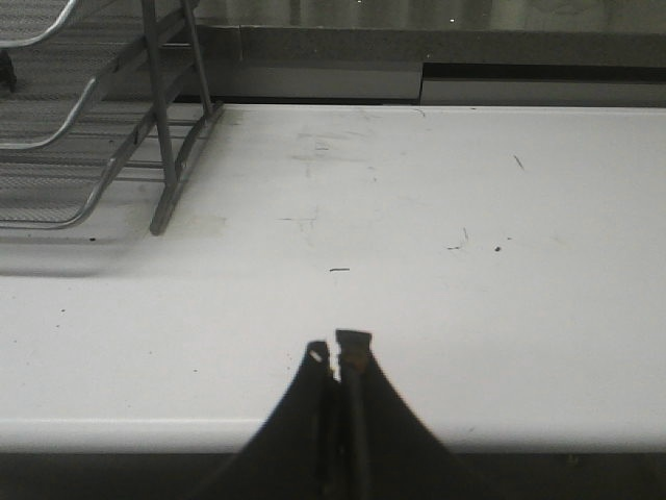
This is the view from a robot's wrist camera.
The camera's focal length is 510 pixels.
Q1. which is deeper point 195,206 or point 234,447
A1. point 195,206

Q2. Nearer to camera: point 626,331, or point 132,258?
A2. point 626,331

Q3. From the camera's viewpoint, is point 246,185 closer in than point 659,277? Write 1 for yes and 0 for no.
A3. 0

